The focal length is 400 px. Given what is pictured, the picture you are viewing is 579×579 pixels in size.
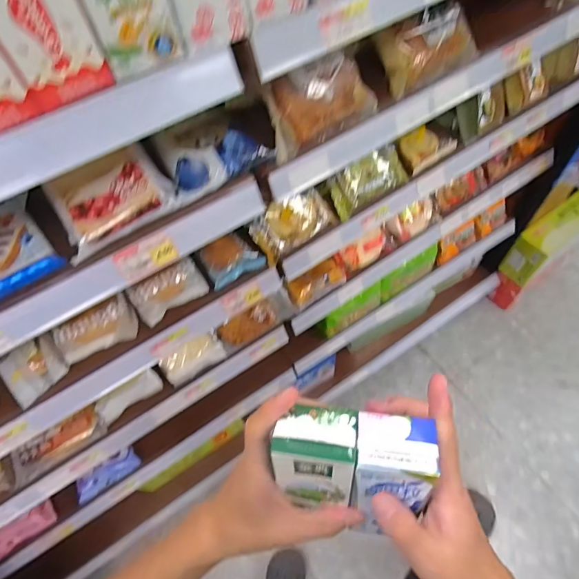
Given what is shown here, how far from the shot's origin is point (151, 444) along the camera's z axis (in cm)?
102.4

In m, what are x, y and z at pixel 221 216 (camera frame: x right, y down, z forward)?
(-0.086, -0.093, 0.504)

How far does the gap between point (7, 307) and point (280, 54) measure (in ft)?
1.29

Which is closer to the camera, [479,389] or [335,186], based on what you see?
[335,186]

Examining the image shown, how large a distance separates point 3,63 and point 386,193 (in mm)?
589

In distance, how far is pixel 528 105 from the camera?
802 mm

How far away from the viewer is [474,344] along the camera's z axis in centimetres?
157.9

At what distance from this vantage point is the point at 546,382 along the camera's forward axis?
1511 millimetres

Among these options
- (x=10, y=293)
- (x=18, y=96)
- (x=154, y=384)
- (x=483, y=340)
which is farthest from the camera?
(x=483, y=340)

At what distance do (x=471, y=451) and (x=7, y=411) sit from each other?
4.746 ft

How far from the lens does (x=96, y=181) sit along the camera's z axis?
1.444ft

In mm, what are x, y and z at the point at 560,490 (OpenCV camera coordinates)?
(927, 688, 1357)

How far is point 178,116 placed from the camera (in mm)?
373

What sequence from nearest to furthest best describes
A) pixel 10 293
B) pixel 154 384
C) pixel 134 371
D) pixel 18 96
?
pixel 18 96
pixel 10 293
pixel 134 371
pixel 154 384

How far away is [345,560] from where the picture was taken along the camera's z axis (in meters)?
1.28

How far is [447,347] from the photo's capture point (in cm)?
158.8

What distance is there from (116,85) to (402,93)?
1.291 feet

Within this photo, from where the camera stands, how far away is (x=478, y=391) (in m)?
1.52

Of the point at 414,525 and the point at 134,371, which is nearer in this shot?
the point at 414,525

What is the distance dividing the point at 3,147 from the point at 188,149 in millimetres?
212

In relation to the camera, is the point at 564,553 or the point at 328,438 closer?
the point at 328,438

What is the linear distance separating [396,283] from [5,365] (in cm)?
91.0

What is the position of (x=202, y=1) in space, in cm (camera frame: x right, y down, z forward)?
(-7.2, -23.8, 32.8)
